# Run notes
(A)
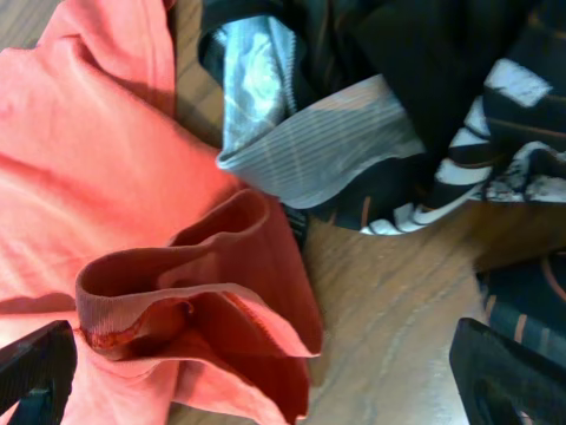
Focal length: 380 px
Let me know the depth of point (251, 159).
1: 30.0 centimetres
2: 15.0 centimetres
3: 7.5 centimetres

2

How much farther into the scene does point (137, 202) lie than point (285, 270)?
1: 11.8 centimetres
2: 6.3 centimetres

2

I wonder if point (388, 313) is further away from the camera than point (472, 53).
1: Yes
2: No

1

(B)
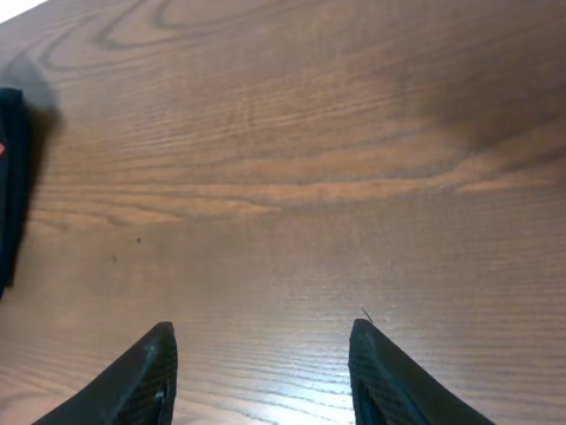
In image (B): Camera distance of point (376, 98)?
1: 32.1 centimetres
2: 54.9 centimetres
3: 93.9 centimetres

1

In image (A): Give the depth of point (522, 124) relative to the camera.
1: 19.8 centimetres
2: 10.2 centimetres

2

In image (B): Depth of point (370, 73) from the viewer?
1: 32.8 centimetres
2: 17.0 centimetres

1

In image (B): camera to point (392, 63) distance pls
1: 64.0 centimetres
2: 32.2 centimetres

2

